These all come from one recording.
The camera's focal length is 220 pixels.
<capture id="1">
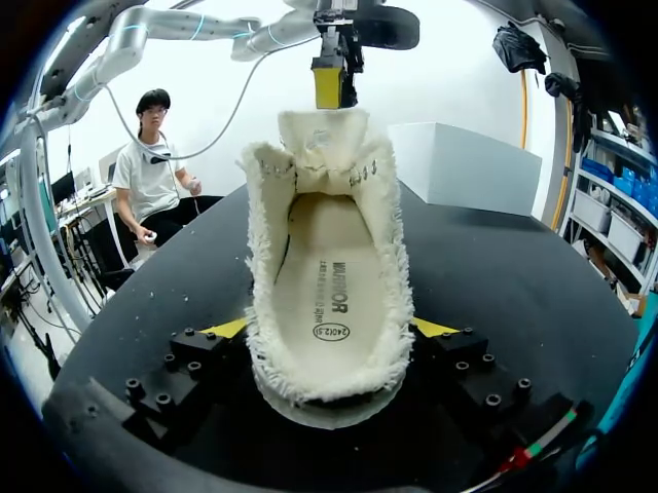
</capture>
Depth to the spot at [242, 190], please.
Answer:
about 41.5 centimeters
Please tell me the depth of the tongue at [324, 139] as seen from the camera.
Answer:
about 16.4 centimeters
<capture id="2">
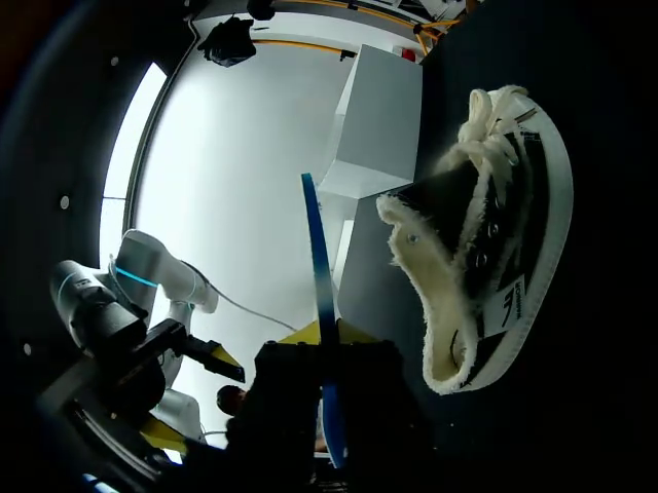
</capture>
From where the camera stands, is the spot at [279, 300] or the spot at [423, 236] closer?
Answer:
the spot at [423, 236]
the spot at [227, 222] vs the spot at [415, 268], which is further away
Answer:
the spot at [227, 222]
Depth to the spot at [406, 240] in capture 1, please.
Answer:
about 22.7 centimeters
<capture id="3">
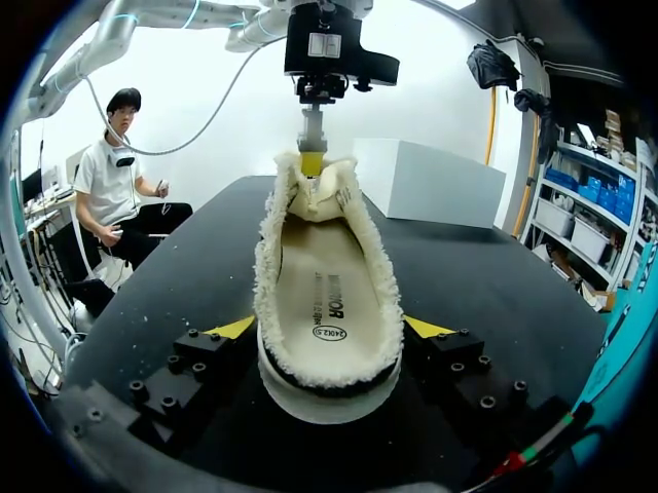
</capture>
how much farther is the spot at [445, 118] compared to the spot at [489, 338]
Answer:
about 114.4 centimeters
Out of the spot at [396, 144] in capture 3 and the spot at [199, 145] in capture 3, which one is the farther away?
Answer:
the spot at [199, 145] in capture 3
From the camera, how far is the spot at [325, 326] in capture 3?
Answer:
about 10.8 centimeters
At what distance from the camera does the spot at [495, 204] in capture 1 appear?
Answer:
about 32.8 centimeters
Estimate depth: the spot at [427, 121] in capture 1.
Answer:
about 124.6 centimeters
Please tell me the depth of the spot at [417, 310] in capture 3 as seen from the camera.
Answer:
about 16.8 centimeters
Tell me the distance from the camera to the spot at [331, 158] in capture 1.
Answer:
about 16.8 centimeters
